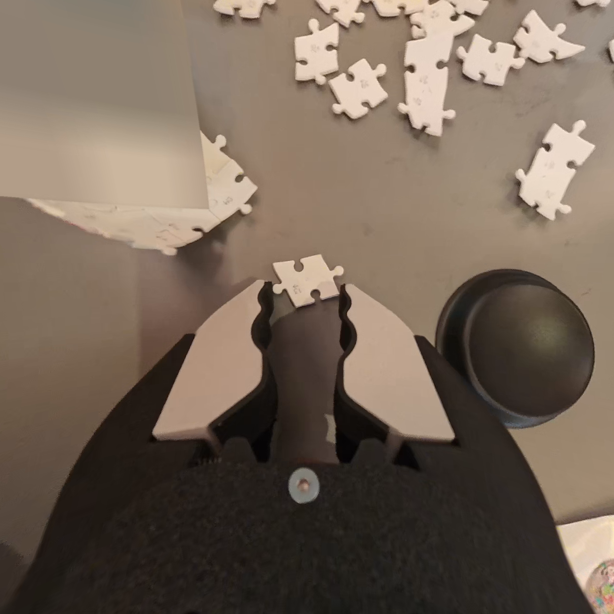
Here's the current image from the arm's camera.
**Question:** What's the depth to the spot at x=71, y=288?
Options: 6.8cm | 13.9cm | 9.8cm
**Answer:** 13.9cm

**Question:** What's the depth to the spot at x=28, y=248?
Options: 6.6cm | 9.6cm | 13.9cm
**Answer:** 13.9cm

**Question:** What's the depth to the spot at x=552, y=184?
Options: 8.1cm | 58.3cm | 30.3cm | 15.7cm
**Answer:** 15.7cm

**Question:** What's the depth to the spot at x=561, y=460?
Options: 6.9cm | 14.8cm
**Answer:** 14.8cm

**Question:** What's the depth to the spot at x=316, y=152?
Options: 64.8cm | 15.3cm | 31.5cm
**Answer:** 15.3cm

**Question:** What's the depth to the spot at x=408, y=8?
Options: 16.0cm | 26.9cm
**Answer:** 16.0cm

